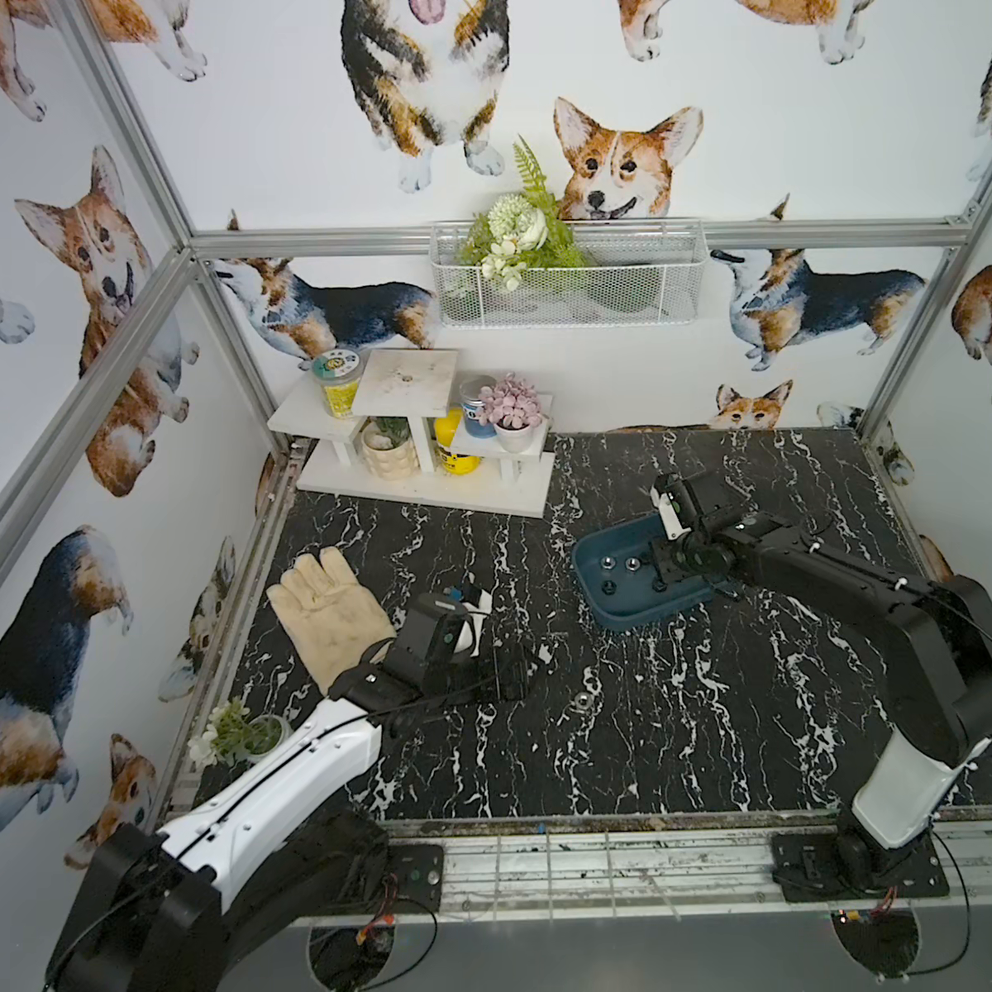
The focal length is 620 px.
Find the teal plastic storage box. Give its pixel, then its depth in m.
(618, 575), 1.030 m
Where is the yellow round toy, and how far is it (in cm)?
(446, 426), 107.1 cm
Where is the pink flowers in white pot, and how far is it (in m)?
(512, 406), 0.915 m
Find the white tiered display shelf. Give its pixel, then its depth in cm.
(406, 441), 110.8 cm
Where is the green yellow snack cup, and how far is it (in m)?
(339, 370), 0.994 m
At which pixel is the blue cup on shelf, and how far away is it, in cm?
(470, 386), 98.5 cm
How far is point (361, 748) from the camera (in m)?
0.552
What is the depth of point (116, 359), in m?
0.754
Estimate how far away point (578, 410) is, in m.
1.248
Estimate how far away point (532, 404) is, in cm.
93.1
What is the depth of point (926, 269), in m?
1.025
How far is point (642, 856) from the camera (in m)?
0.773
